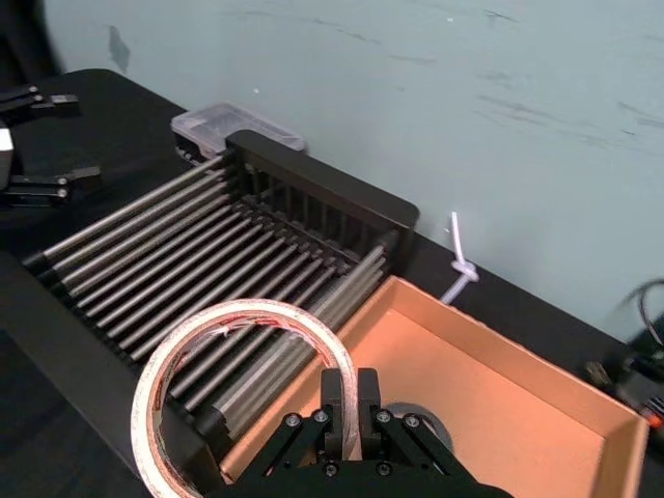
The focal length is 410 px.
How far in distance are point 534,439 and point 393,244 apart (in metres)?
0.176

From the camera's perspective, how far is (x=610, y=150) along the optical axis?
0.972 feet

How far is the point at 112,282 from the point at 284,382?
19.5cm

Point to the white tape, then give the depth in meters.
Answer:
[244, 307], 0.187 meters

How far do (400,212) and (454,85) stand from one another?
119 mm

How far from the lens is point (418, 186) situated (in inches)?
16.85

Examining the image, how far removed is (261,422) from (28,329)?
0.152 metres

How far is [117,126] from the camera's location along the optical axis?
590mm

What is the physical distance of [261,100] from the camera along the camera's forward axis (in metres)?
0.516

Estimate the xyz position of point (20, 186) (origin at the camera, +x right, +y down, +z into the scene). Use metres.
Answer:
(-0.226, -0.050, 0.291)

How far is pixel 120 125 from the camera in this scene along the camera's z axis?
59.2cm

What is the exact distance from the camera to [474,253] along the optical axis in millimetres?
424

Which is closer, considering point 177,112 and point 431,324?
point 431,324

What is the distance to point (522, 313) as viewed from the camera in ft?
1.240

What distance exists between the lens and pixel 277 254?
0.411m

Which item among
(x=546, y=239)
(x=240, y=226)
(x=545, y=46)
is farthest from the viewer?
(x=240, y=226)

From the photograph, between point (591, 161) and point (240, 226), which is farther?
point (240, 226)

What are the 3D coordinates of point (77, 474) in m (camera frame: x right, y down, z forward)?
(-0.169, 0.145, 0.266)
